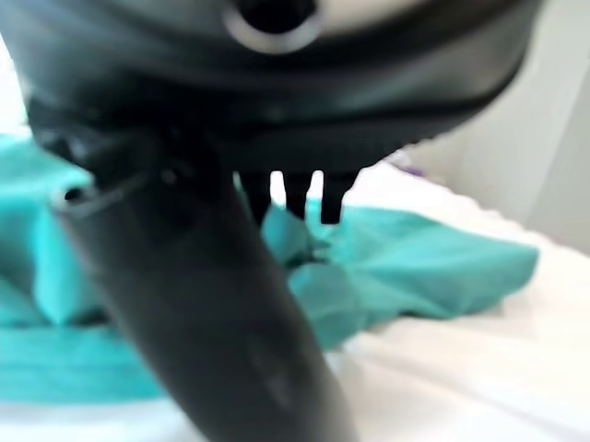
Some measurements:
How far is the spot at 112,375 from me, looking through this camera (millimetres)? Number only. 97
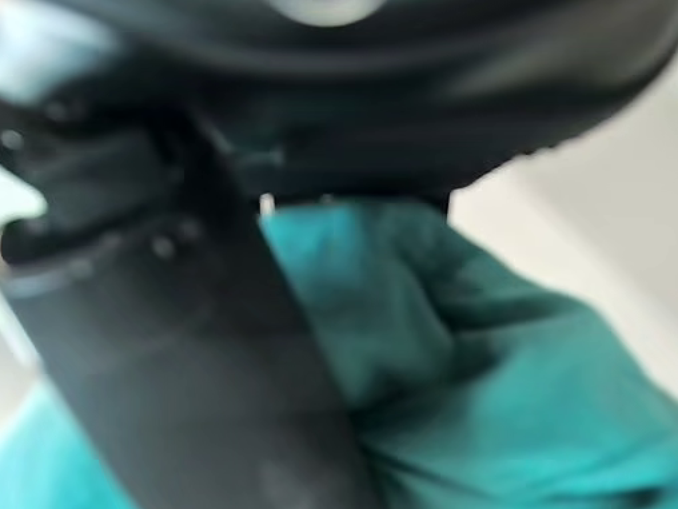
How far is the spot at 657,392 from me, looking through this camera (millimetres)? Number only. 65
